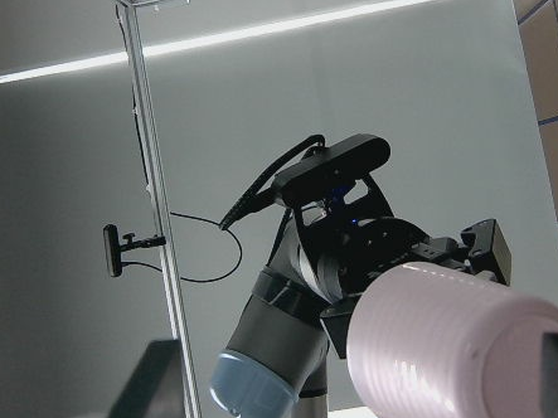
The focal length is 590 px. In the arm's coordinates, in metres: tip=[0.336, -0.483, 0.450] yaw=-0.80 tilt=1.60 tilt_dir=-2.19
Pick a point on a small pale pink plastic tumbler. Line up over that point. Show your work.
Small pale pink plastic tumbler: at (445, 343)
Going straight down, the gripper lands: right of the image
Offset right in the image: about 0.048 m (as if seen from straight overhead; perspective puts the point's pixel left of the landing spot)
Offset up in the image: about -0.061 m
Image right, in the arm's axes = (cos(yaw), sin(yaw)) = (cos(-0.80), sin(-0.80)) = (0.697, -0.717)
Image up, in the arm's axes = (-sin(yaw), cos(yaw)) = (0.717, 0.697)
Move = offset right * image right + offset up * image up = 0.048 * (0.697, -0.717) + (-0.061) * (0.717, 0.697) = (-0.010, -0.077) m
New position = tip + move = (0.336, -0.483) + (-0.010, -0.077) = (0.326, -0.560) m
Distance to move = sqrt((-0.010)^2 + (-0.077)^2) = 0.078 m
Already lined up (within 0.02 m)? 0.078 >= 0.02, so no
